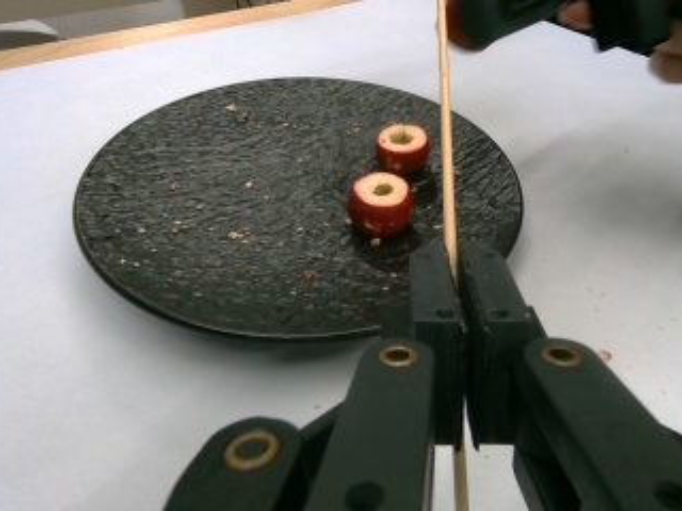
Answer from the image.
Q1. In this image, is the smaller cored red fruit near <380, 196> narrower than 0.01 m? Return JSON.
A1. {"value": false}

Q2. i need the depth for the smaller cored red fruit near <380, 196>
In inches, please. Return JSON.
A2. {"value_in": 8.3}

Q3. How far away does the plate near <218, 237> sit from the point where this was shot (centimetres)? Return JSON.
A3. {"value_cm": 20.5}

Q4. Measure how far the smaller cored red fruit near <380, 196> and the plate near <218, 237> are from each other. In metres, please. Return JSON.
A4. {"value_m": 0.074}

